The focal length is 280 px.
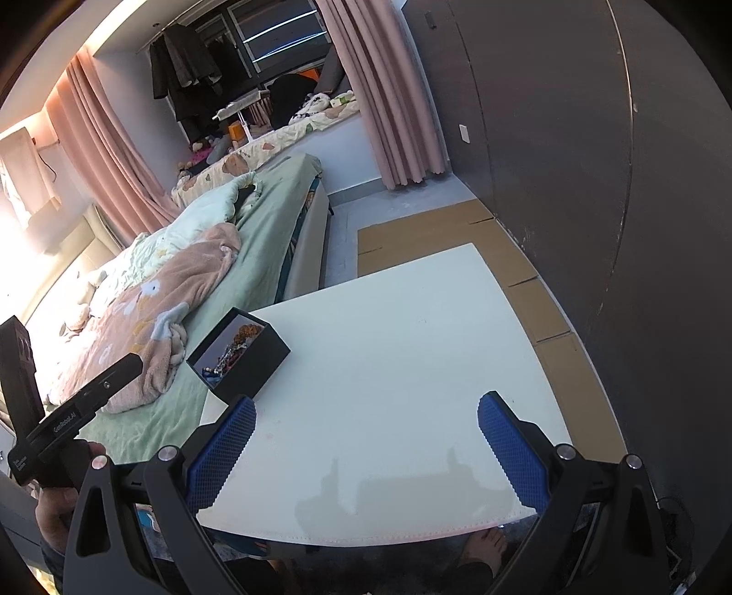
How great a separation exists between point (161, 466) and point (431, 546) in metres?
0.225

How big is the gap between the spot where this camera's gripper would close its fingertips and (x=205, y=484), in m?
0.084

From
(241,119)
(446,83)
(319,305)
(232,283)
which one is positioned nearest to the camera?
(319,305)

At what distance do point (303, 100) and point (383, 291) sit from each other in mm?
2031

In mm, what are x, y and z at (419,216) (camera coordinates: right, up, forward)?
(283, 508, 1392)

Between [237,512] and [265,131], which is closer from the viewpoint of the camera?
[237,512]

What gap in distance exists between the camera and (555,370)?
0.635m

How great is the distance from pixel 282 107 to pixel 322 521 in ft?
7.150

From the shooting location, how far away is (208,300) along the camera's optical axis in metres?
0.597

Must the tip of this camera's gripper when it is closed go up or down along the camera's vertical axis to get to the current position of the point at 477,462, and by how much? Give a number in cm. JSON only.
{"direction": "down", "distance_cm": 9.4}

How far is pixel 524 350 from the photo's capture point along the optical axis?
26.0 cm

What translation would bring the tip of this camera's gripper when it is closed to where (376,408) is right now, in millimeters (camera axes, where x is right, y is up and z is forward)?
(10, -62, 156)

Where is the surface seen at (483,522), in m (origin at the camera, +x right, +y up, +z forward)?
(0.097, -0.171, 0.168)

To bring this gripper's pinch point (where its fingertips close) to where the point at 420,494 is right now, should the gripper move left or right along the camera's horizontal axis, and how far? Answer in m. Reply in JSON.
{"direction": "right", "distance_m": 0.047}

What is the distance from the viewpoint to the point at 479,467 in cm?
20.5

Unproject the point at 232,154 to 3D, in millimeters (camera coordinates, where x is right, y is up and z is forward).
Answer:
(-893, 1068, 1510)

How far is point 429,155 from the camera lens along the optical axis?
1.509 meters

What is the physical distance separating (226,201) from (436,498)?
1.054 m

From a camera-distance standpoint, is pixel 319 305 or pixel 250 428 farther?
pixel 319 305

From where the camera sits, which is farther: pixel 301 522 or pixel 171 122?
pixel 171 122

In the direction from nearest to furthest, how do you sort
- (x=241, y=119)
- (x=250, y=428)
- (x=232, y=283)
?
(x=250, y=428) < (x=232, y=283) < (x=241, y=119)

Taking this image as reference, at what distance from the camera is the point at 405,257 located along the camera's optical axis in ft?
3.921

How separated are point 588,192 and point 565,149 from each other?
0.402ft

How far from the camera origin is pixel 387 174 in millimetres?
1555

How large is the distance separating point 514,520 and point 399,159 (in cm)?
171.5

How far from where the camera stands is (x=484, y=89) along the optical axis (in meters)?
0.702

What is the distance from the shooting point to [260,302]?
632mm
